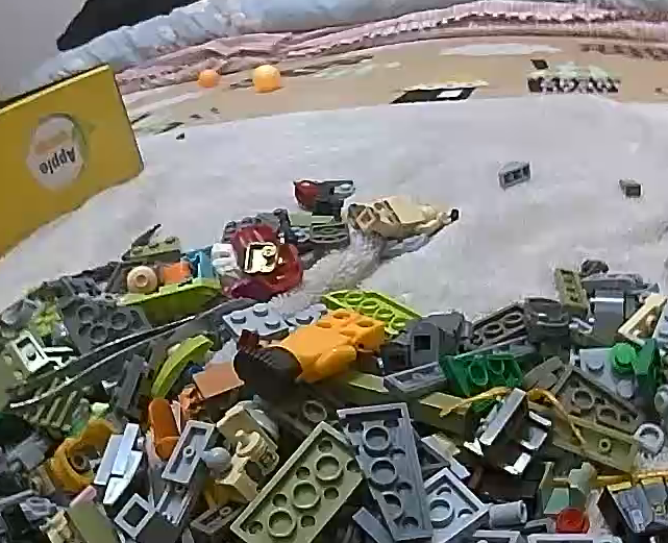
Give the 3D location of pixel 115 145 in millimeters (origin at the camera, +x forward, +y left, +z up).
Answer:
(481, 165, 105)

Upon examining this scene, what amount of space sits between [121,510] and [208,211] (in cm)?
24.0

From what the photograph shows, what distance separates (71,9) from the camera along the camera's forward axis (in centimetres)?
229.7

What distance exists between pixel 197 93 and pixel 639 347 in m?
1.061

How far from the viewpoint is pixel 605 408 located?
0.148 metres

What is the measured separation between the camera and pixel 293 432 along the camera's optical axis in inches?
5.85

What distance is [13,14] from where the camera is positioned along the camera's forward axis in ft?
7.743

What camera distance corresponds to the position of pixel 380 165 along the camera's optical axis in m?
0.379

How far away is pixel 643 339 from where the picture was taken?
17.2cm

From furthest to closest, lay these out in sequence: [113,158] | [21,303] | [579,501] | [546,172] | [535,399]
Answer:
[113,158] > [546,172] > [21,303] > [535,399] > [579,501]

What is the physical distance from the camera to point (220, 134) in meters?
0.582

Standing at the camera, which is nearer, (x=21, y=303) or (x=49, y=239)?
(x=21, y=303)

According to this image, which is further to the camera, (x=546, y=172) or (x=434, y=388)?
(x=546, y=172)

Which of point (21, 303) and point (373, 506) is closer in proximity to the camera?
point (373, 506)

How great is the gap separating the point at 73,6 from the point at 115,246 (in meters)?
2.398

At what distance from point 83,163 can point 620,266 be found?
0.378 m

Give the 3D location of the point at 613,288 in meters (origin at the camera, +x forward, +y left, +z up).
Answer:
(0.198, -0.092, 0.000)

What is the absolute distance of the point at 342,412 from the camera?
5.61 inches

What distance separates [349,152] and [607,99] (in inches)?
9.12

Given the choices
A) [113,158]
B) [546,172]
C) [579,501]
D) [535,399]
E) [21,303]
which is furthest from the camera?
[113,158]

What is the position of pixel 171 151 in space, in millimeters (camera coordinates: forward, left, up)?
(555, 139, 111)

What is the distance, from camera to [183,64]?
141.5cm

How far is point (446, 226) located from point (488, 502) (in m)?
0.154
